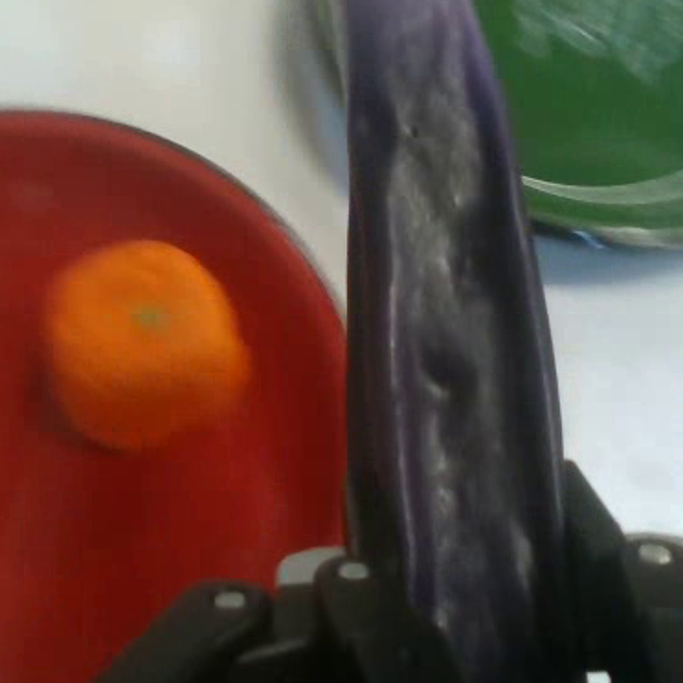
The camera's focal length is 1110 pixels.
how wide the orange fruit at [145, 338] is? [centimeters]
A grasp on the orange fruit at [145, 338] requires a jaw opening of about 6.0 cm.
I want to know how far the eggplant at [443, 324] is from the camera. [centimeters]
Relative to the camera, the eggplant at [443, 324] sits at a depth of 16.9 cm.
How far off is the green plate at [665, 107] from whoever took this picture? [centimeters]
Relative to the camera, the green plate at [665, 107] sits at a depth of 41.9 cm.
